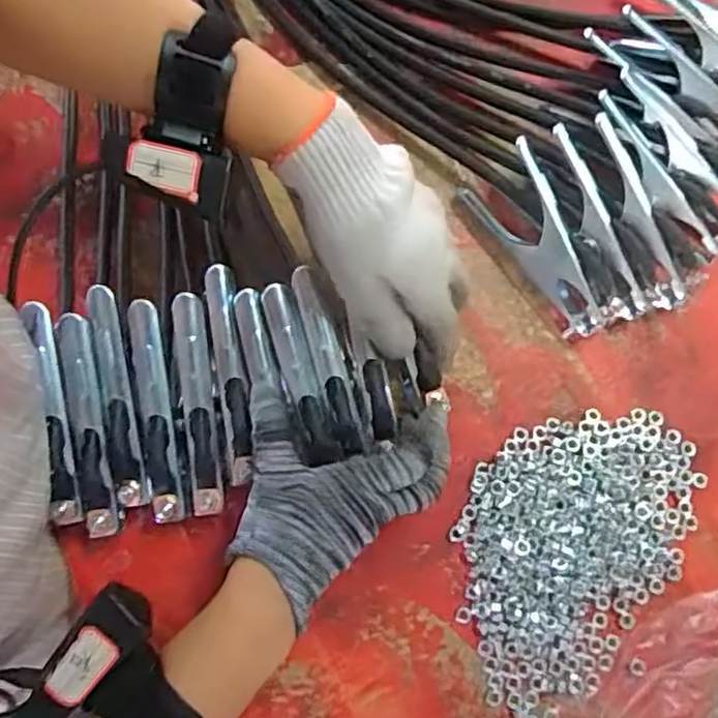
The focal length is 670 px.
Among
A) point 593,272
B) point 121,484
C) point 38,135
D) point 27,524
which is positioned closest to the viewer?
point 27,524

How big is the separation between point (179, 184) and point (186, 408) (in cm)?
13.9

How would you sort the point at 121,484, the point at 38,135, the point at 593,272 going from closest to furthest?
the point at 121,484 < the point at 593,272 < the point at 38,135

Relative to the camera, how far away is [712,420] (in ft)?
1.55

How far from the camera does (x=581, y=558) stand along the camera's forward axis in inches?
17.29

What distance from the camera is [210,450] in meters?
0.41

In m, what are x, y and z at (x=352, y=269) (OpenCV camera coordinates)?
(-0.004, -0.050, 0.380)

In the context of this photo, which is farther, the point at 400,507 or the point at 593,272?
the point at 593,272

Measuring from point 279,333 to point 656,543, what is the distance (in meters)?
0.28

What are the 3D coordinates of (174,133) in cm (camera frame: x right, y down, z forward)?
(-9.8, -11.9, 35.7)

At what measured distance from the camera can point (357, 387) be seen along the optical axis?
43.7cm

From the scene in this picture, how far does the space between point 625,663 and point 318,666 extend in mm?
201

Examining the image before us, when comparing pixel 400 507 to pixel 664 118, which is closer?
pixel 400 507

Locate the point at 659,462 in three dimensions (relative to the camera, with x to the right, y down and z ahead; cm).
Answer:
(20.4, 7.1, 45.7)

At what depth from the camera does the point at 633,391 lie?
469 mm

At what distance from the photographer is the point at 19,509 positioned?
1.174 feet

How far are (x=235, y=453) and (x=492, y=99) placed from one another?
318mm

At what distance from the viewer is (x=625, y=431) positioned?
1.509ft

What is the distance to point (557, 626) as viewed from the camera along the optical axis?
435 mm

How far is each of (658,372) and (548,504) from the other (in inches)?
4.93

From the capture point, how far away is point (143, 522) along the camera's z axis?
453 millimetres

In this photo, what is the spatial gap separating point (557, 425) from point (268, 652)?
23.7 centimetres
